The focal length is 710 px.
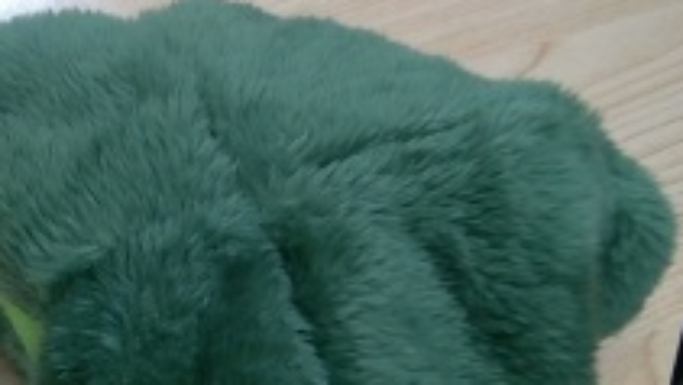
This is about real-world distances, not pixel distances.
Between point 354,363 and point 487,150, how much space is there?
1.70 inches

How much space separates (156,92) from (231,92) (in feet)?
0.037

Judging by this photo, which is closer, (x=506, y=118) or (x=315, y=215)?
(x=315, y=215)

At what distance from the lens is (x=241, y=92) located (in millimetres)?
109

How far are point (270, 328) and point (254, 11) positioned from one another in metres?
0.075

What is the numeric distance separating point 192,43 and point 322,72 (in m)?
0.022

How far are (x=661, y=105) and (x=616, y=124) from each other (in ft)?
0.080

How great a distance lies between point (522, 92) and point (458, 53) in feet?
0.385

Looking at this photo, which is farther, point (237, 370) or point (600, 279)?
point (600, 279)

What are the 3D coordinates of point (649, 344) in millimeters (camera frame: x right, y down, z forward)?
(79, 40, 189)

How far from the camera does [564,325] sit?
0.101m

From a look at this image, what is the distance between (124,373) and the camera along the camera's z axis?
8.3 cm

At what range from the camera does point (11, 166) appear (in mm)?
103

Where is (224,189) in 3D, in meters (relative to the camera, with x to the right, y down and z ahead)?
(-0.016, 0.000, 0.096)

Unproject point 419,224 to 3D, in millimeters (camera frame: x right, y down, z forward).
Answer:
(11, 5, 102)

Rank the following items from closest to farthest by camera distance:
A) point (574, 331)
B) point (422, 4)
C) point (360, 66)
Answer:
1. point (574, 331)
2. point (360, 66)
3. point (422, 4)

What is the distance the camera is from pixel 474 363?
9.4 centimetres

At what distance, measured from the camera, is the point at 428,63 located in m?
0.130

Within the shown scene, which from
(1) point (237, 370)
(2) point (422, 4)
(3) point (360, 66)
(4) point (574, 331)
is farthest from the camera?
(2) point (422, 4)

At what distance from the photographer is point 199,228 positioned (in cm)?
9.2

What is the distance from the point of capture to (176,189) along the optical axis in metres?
0.094

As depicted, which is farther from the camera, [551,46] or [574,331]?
[551,46]

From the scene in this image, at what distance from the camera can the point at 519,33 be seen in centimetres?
25.3
